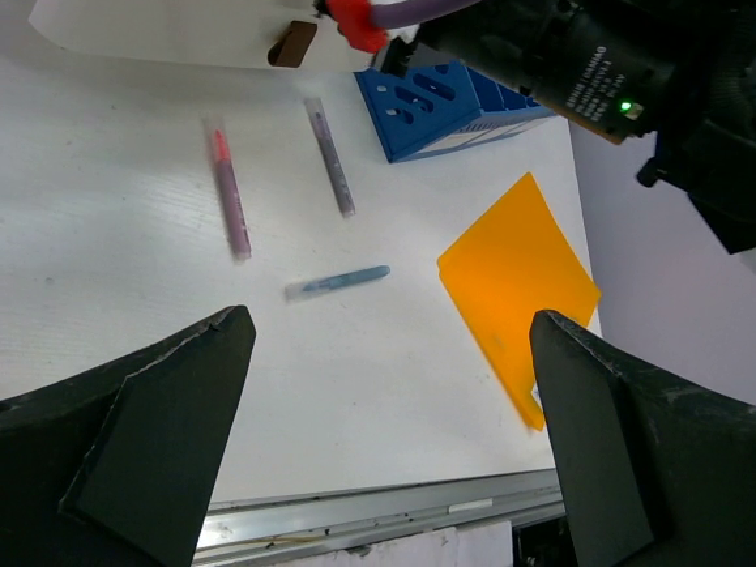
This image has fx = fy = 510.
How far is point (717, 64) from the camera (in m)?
0.20
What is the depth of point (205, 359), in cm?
11.7
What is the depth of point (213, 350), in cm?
12.1
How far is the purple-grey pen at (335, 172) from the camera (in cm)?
51.0
